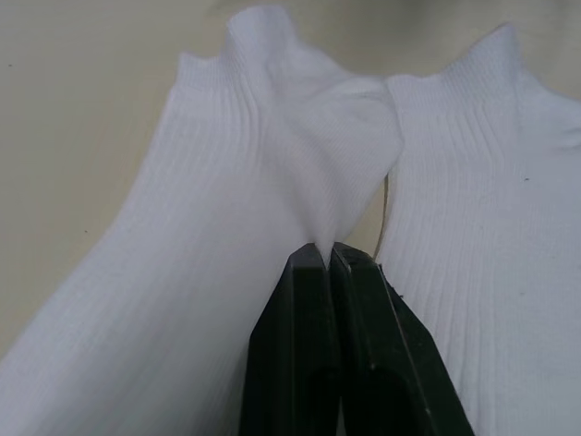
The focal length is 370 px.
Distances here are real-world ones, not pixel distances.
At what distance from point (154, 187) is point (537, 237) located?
10.6 cm

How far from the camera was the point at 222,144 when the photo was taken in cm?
11.0

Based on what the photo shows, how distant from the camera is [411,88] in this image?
5.11 inches

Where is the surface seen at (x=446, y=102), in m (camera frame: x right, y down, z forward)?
(0.054, -0.040, 0.127)

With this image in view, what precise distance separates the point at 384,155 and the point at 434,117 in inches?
1.10

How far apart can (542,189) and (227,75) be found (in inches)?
4.16

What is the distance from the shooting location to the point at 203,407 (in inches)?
2.84

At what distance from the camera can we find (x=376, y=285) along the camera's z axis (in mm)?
70

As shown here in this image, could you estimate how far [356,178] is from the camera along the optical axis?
10.5cm

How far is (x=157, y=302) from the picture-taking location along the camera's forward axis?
0.262ft

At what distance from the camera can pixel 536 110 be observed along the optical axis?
12.5 cm

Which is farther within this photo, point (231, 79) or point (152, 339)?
point (231, 79)

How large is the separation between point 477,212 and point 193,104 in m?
0.09

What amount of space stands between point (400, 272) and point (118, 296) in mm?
68

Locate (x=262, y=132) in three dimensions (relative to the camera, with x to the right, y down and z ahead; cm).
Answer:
(-0.8, -2.6, 11.1)

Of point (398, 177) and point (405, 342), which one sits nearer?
point (405, 342)

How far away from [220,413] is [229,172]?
2.39 inches

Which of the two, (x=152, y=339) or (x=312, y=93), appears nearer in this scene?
(x=152, y=339)

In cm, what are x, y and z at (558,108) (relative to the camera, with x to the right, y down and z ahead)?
(9.1, -3.7, 12.5)

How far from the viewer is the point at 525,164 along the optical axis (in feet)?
0.38

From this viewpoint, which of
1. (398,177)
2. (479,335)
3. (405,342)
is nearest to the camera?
(405,342)

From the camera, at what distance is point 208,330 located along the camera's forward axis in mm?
78

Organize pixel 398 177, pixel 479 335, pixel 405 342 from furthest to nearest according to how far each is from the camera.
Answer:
pixel 398 177 → pixel 479 335 → pixel 405 342
